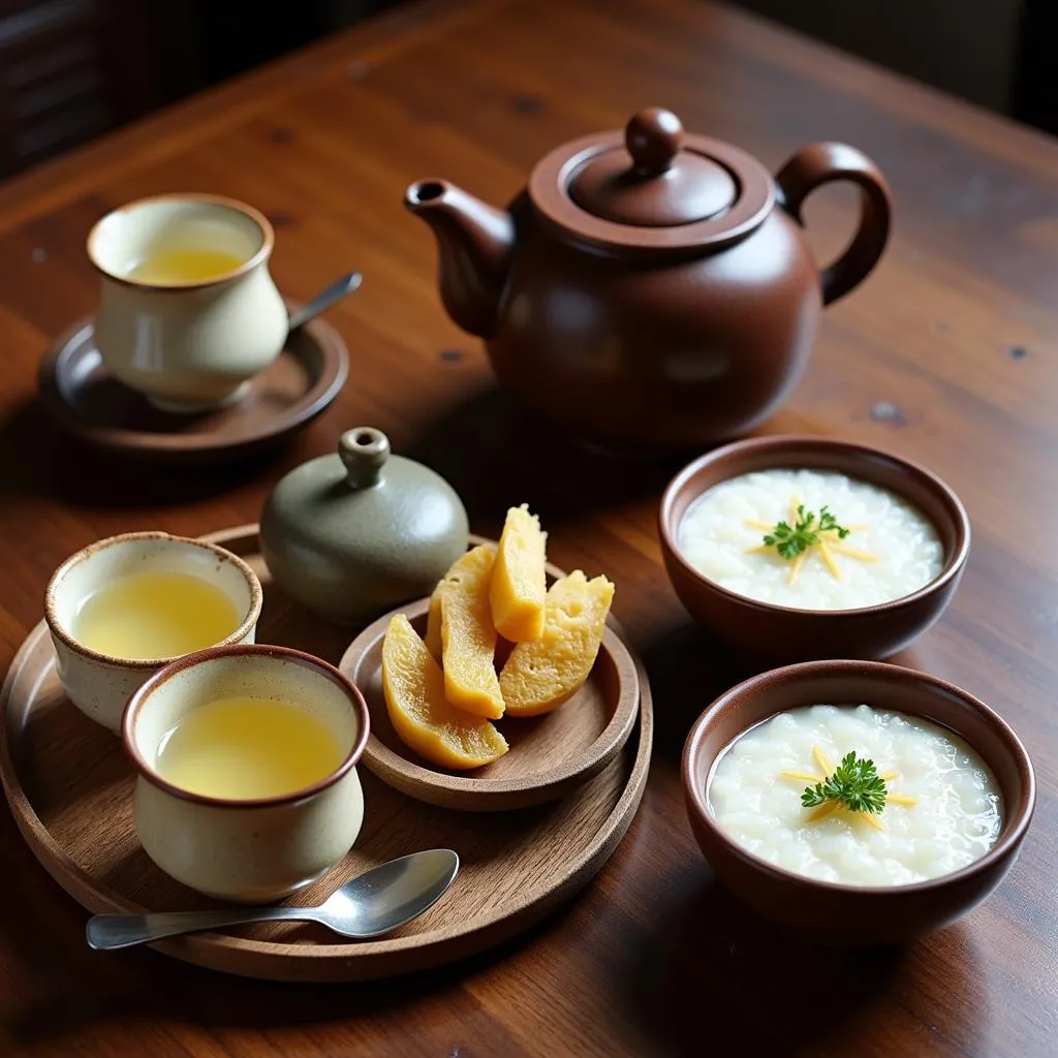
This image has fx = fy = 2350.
which one is more distant the teapot lid located at [652, 187] or the dark brown bowl located at [838, 899]
Answer:
The teapot lid.
which one is more distant the speckled ceramic cup located at [249, 826] or the teacup saucer located at [185, 431]
Answer:
The teacup saucer.
which one is more distant the brown clay teapot located at [651, 281] or the silver teaspoon located at [339, 912]
Answer:
The brown clay teapot.
which one is more distant pixel [710, 817] or pixel [481, 459]
Answer:
Pixel [481, 459].
Please tell me the depth of pixel [242, 764] as seen from the camera. Report lengths in cm. Roughly is fine. Don't use digits.
Answer:
Seventy-nine centimetres.
Camera-to-pixel [913, 891] range? Report lengths in cm. Roughly is fine. Don't use digits.
Answer:
Seventy-four centimetres.
